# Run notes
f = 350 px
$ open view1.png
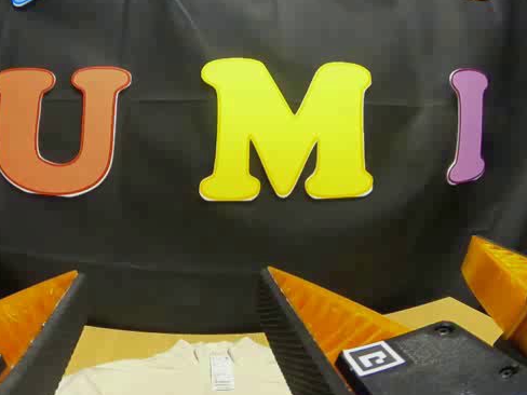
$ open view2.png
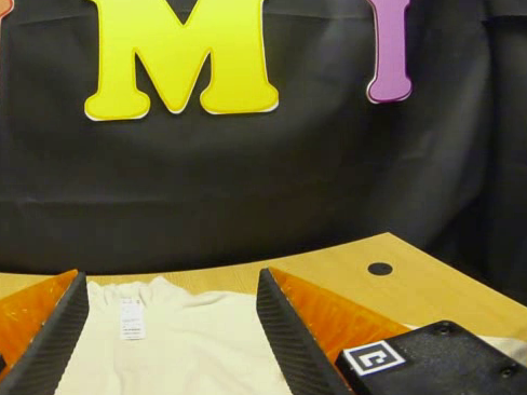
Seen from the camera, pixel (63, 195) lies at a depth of 55cm.
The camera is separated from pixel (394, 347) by 9cm.
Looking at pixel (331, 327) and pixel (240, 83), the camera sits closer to pixel (331, 327).
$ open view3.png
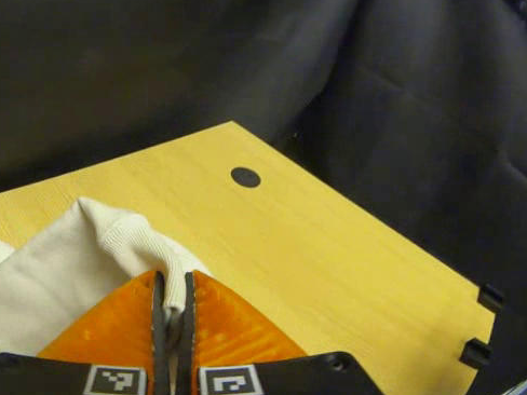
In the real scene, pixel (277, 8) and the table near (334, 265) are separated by 56cm, point to point.
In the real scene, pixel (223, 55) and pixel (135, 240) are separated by 53cm, point to point.
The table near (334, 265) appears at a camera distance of 50cm.
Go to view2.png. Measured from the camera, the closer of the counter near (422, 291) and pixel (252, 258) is the counter near (422, 291).
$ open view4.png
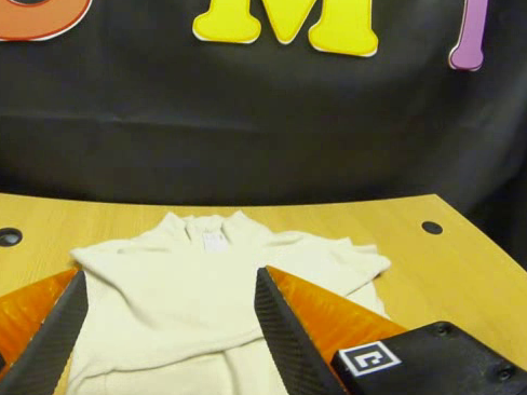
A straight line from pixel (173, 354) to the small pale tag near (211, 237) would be 26cm long.
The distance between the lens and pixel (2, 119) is 47cm.
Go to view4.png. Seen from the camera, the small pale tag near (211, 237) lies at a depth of 58cm.
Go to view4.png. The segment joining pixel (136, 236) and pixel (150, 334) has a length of 24cm.
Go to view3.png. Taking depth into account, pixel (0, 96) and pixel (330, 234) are 51cm apart.
